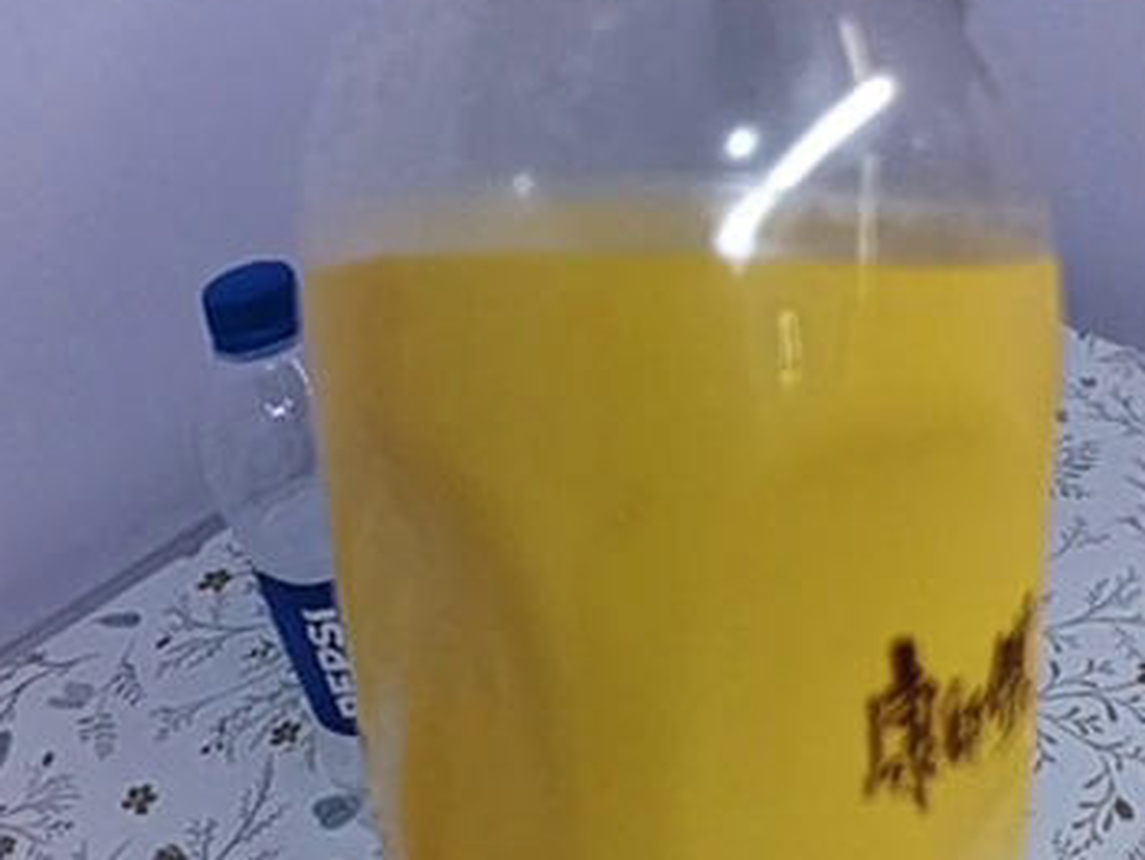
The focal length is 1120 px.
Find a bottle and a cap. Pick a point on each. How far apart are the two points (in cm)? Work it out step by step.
Bottle: pixel (682, 276), depth ≈ 4.4 cm
Cap: pixel (253, 302), depth ≈ 30.4 cm
Difference in the image plane ≈ 13.6 cm
Depth difference = 30.4 − 4.4 = 26.0 cm
Total distance = √(difference in the image plane² + depth difference²) = √(13.6² + 26.0²) = 29.3 cm
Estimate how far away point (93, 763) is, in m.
0.446
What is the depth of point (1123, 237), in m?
0.726
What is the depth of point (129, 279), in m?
0.525
